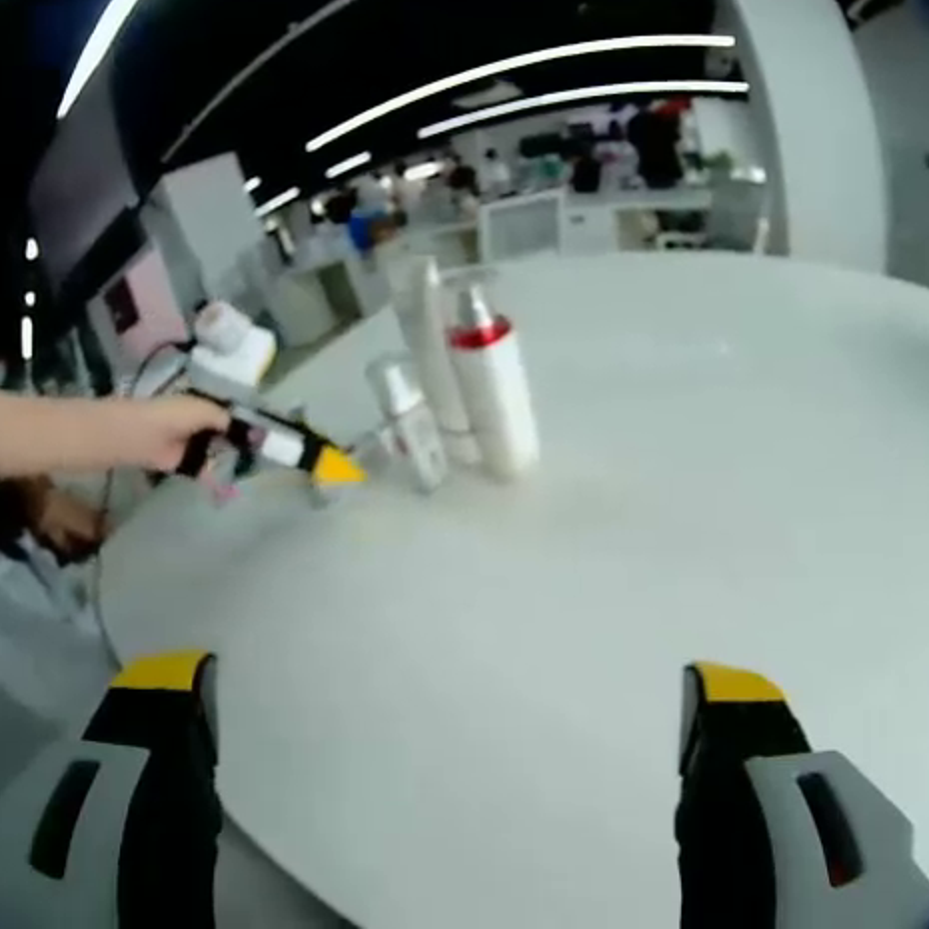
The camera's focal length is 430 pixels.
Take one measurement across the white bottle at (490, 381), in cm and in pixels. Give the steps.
Actual size ≈ 4.9 cm
Edge pixels: (460, 389), (524, 374)
Size in pixels = √((524 - 460)² + (389 - 374)²) = 66 px
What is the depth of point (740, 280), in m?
0.579
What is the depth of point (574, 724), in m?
0.181
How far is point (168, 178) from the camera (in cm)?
307.9
